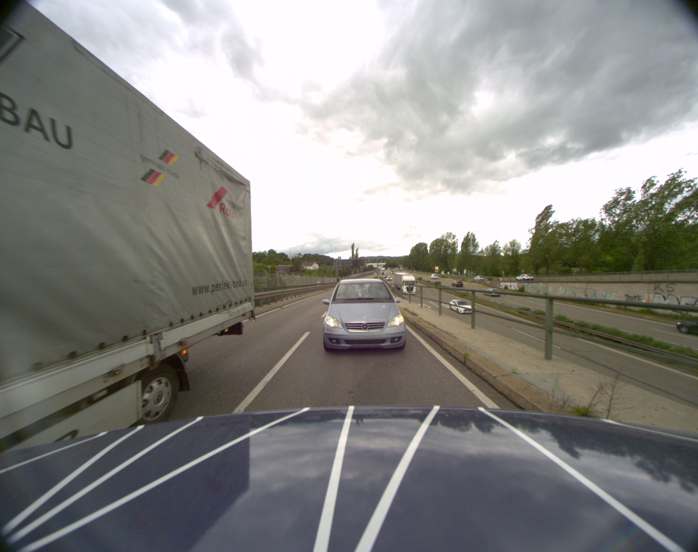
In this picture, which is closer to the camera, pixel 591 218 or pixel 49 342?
pixel 49 342

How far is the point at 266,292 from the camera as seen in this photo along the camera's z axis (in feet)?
54.6

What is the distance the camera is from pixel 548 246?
53.3 metres

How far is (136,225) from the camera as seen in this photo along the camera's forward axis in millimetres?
2239

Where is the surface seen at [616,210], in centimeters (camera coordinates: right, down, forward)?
(4873, -1191, 4553)

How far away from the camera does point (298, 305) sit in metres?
17.2

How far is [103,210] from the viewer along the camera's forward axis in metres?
1.93

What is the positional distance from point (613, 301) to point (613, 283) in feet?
7.83

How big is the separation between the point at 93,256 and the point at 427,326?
24.3ft

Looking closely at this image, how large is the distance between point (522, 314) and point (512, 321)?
9.90 feet

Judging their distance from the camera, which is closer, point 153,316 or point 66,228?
point 66,228

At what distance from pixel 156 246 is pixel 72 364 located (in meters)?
1.14

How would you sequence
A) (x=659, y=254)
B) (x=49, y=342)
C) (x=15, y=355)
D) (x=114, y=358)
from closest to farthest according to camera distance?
(x=15, y=355), (x=49, y=342), (x=114, y=358), (x=659, y=254)

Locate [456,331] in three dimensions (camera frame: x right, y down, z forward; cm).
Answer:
(291, 152, 679)

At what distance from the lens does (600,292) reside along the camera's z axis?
35.2m

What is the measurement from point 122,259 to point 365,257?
68.1m

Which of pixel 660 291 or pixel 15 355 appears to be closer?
pixel 15 355

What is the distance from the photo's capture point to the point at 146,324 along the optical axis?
2.31 meters

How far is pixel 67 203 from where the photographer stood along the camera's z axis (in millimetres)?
1682

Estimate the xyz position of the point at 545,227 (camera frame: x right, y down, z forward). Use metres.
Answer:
(44.61, -10.97, 57.02)

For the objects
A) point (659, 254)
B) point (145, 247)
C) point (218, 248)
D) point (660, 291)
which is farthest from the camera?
point (659, 254)

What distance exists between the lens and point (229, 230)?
387cm

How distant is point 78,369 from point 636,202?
249 ft
